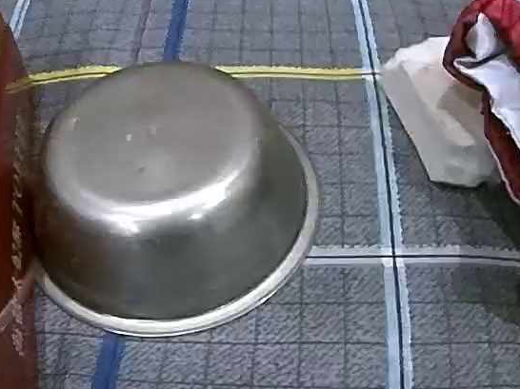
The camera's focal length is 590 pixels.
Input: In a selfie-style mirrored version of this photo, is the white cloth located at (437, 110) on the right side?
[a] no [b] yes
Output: [a] no
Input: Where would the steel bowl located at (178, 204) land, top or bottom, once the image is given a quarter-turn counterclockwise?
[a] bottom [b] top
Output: [a] bottom
